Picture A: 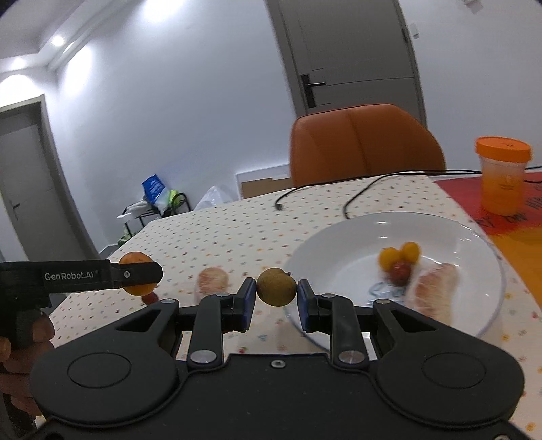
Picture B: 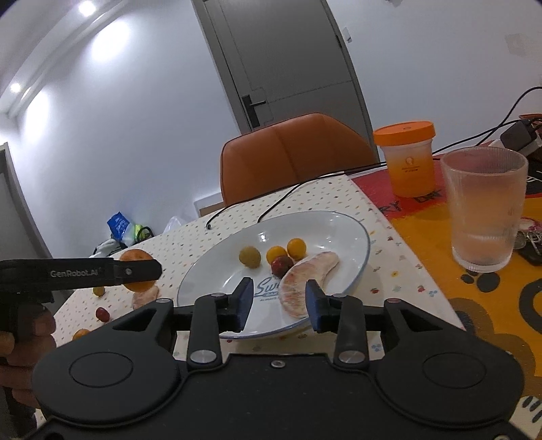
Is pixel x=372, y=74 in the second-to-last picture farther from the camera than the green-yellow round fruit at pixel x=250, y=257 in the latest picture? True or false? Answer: true
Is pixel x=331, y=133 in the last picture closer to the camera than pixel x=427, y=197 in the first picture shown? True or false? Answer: false
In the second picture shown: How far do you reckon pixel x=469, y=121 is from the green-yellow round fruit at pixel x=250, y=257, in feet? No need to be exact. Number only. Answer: 3
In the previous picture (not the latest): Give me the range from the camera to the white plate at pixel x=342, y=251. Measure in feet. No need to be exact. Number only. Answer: 1
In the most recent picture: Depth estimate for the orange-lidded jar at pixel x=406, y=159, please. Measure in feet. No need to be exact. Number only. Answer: 1
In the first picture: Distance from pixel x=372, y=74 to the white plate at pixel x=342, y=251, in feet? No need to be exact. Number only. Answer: 5
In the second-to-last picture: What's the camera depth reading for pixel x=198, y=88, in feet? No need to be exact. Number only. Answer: 5
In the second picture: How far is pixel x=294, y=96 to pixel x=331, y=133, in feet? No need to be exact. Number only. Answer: 3
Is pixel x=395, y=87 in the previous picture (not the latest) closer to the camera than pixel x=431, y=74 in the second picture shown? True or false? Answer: false
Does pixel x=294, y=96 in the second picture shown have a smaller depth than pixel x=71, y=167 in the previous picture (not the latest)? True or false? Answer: true
